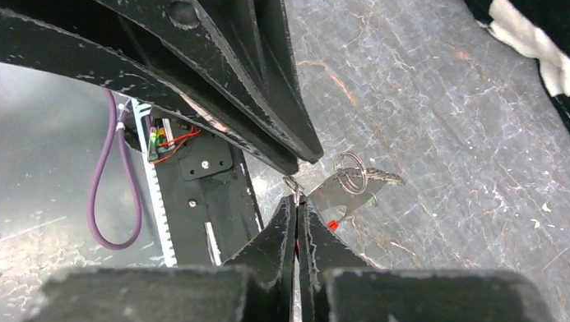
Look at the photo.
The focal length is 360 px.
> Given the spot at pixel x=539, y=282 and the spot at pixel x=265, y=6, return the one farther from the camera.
The spot at pixel x=539, y=282
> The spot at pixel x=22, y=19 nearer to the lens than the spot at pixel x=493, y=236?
Yes
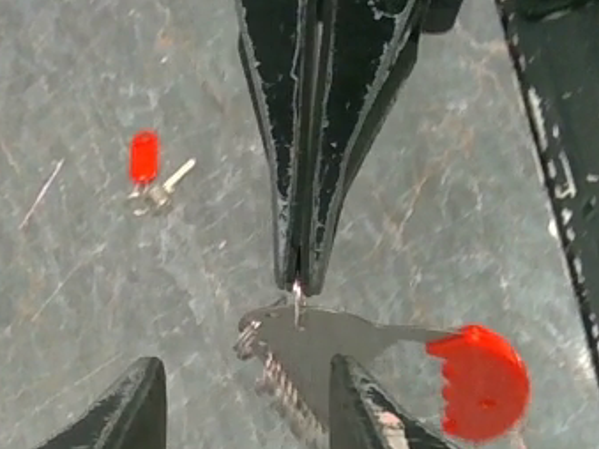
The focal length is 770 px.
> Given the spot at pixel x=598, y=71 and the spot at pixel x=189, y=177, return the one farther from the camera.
The spot at pixel x=189, y=177
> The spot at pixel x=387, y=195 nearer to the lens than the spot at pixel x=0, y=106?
Yes
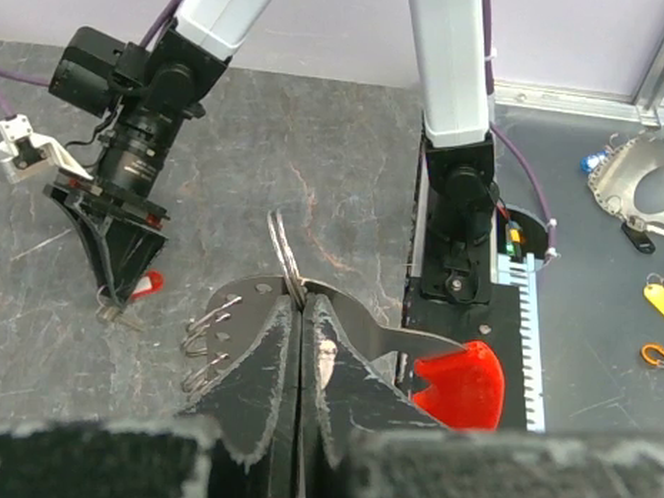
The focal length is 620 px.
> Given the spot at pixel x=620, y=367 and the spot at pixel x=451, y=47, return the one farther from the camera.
The spot at pixel x=620, y=367
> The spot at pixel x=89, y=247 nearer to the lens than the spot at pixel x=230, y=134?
Yes
